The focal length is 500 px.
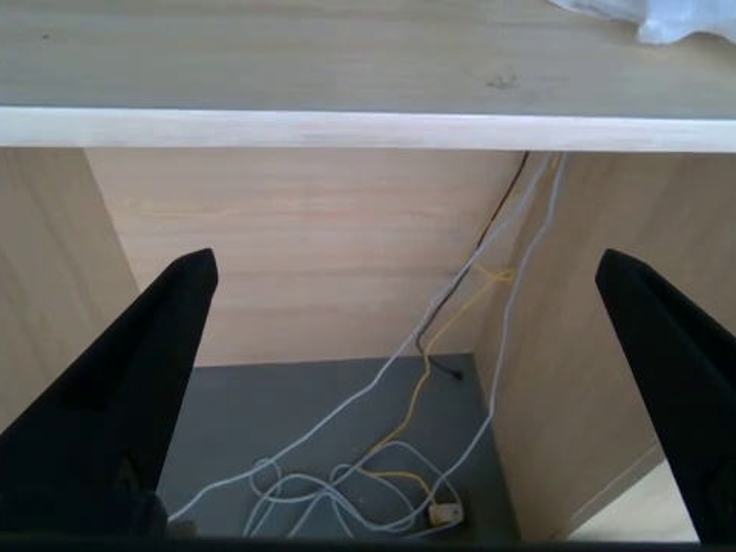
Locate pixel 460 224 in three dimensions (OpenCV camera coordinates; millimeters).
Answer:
(177, -94, 959)

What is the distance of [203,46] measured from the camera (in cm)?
23.4

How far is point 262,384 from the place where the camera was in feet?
3.925

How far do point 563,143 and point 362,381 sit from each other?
1.048 m

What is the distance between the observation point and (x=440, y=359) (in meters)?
1.261

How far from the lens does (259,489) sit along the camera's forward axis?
1048mm

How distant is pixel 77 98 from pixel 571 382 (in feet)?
2.657

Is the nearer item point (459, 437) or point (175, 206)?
point (175, 206)

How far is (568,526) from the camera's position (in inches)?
33.42

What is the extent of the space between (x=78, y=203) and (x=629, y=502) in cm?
91.6

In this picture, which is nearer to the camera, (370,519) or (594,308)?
(594,308)

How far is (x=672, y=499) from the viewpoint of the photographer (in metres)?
0.735

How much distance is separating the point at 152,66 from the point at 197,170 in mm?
631

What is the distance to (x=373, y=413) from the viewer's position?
3.824ft

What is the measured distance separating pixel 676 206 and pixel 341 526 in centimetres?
84.0

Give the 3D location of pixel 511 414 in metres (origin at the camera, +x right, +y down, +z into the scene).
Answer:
(0.301, 0.293, 1.049)

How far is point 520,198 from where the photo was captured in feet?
2.966

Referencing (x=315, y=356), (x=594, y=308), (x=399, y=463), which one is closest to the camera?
(x=594, y=308)

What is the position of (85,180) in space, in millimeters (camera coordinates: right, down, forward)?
(-424, -143, 767)

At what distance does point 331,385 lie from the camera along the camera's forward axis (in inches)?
47.30

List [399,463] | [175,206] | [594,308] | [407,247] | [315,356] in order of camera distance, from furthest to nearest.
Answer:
[315,356] → [399,463] → [407,247] → [175,206] → [594,308]

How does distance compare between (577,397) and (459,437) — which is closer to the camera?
(577,397)

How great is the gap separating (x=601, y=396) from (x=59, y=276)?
0.787 m
